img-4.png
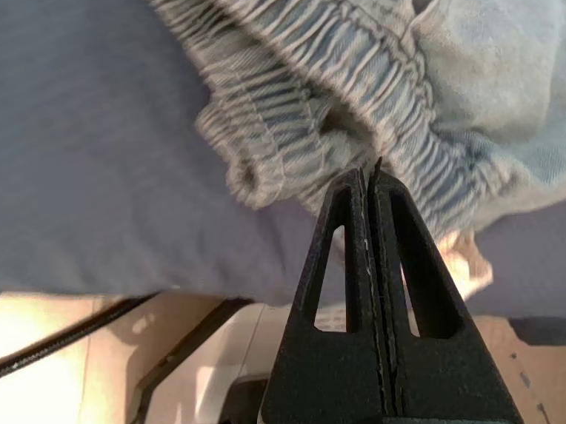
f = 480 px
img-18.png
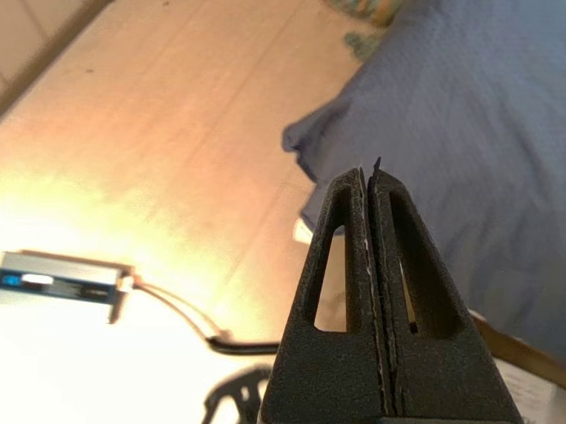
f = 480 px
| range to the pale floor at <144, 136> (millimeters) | 1165 |
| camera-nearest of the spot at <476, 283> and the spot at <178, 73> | spot at <476, 283> |
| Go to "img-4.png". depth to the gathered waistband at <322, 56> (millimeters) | 189 |
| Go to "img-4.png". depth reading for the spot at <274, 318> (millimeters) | 622 |
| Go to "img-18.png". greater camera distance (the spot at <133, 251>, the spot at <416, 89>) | spot at <133, 251> |
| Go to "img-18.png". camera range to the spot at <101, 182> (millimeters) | 1121 |
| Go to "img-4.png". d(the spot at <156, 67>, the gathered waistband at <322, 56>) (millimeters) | 96 |
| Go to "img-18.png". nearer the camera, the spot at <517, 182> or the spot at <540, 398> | spot at <517, 182> |
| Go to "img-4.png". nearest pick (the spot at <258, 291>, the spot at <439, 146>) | spot at <439, 146> |
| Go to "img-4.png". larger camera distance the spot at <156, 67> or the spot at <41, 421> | spot at <41, 421> |
